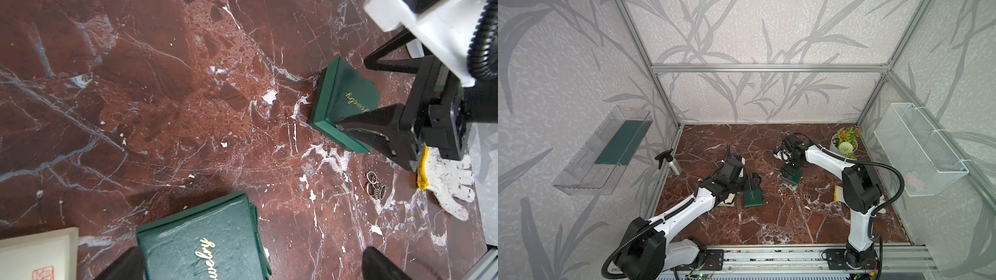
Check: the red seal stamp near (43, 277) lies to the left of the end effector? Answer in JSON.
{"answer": true}
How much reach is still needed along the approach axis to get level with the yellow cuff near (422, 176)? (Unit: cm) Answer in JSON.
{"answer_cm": 24.8}
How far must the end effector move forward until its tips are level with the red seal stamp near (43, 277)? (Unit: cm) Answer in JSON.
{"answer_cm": 0.9}
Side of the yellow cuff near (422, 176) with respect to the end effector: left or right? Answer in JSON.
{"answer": "right"}
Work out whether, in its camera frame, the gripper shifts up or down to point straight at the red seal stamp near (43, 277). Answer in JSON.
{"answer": "down"}
